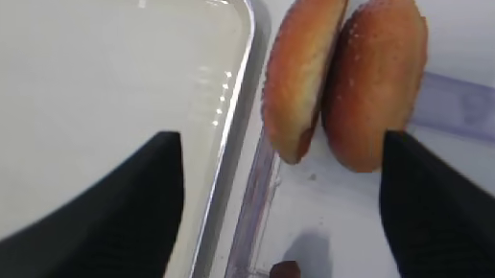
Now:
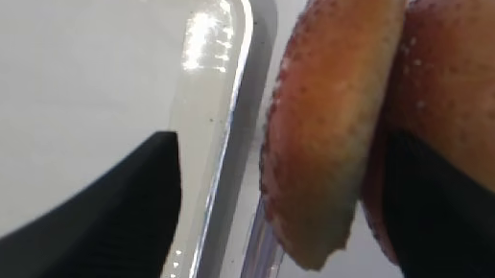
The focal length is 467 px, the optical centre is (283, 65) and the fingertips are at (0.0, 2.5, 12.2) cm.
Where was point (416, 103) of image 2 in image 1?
[355, 56]
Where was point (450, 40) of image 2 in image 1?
[374, 21]
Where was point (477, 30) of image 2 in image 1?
[389, 15]
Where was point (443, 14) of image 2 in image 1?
[372, 8]
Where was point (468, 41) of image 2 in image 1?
[384, 21]
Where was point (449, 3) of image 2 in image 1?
[376, 2]
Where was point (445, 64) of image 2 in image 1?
[370, 34]
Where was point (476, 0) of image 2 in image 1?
[391, 0]
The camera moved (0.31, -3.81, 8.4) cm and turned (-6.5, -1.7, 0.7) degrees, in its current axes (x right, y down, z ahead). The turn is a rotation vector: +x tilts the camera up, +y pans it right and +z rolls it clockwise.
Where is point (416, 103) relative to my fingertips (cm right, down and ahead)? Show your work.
Match in image 1: (355, 56)
Lens distortion: small
Without the rotation = (355, 56) rotated by (6.5, 1.7, -0.7) degrees = (370, 1)
Shift in y = 1 - 103 = -102 px
Pixels from centre = 1 - 65 = -64 px
Depth = (focal length * move down - pixels from centre * move ahead) / shift = (467 * (-3.81) - (-64) * 8.4) / (-102) = (-1779.27 - (-537.6)) / (-102) = -1241.67 / (-102) = 12.2 cm
Right of the camera = (x - centre x) * depth / focal length = (416 - 283) * 12.2 / 467 = 3.5 cm
Down from the camera = (y - centre y) * depth / focal length = (103 - 65) * 12.2 / 467 = 1.0 cm
Offset = (right, down, depth) - fingertips = (3.5, 1.0, 12.2) - (0.0, 2.5, 12.2) = (3.5, -1.5, 0.0) cm
Is that point where the fingertips would close? maybe
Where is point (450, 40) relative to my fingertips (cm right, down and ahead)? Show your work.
Match in image 1: (374, 21)
Lens distortion: small
Without the rotation = (374, 21) rotated by (6.5, 1.7, -0.7) degrees = (389, -35)
Shift in y = -35 - 40 = -75 px
Pixels from centre = -35 - 65 = -100 px
Depth = (focal length * move down - pixels from centre * move ahead) / shift = (467 * (-3.81) - (-100) * 8.4) / (-75) = (-1779.27 - (-840)) / (-75) = -939.27 / (-75) = 12.5 cm
Right of the camera = (x - centre x) * depth / focal length = (450 - 283) * 12.5 / 467 = 4.5 cm
Down from the camera = (y - centre y) * depth / focal length = (40 - 65) * 12.5 / 467 = -0.7 cm
Offset = (right, down, depth) - fingertips = (4.5, -0.7, 12.5) - (0.0, 2.5, 12.2) = (4.5, -3.2, 0.3) cm
Is that point where the fingertips would close? no
